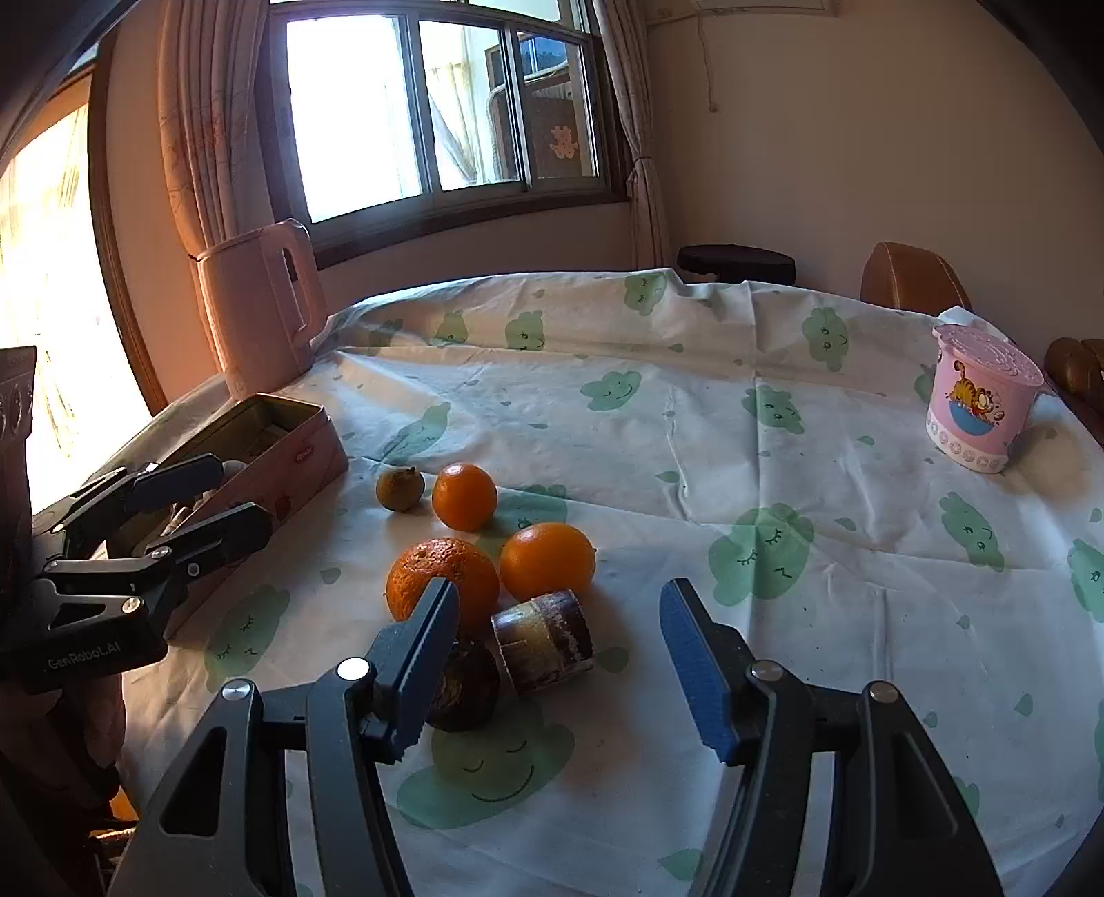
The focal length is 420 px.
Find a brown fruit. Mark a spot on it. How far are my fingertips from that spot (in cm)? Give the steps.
Where the fingertips would meet: pixel (560, 592), depth ≈ 12.9 cm
Brown fruit: pixel (400, 487), depth ≈ 22.7 cm
Forward = object depth - fingertip depth = 22.7 - 12.9 = 9.8 cm
Right of the fingertips ≈ -8.9 cm
Down from the fingertips ≈ -3.0 cm
Straight-line distance = sqrt(forward^2 + right^2 + down^2) = sqrt(9.8^2 + (-8.9)^2 + (-3.0)^2) = 13.6 cm
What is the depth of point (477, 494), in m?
0.21
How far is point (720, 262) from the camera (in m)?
1.68
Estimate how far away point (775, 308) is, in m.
0.33
